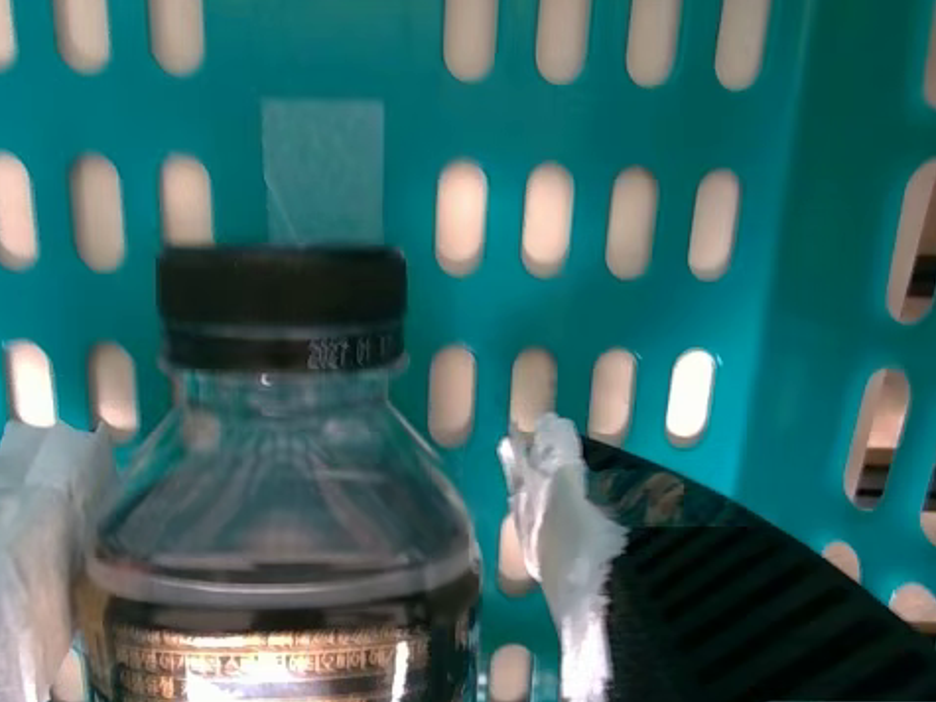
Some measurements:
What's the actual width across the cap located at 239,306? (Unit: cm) about 2 cm
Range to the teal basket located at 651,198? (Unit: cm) about 16 cm
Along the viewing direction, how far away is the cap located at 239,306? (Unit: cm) about 11 cm
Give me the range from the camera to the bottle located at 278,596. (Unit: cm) about 11 cm
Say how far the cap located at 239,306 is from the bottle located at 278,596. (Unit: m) about 0.04 m
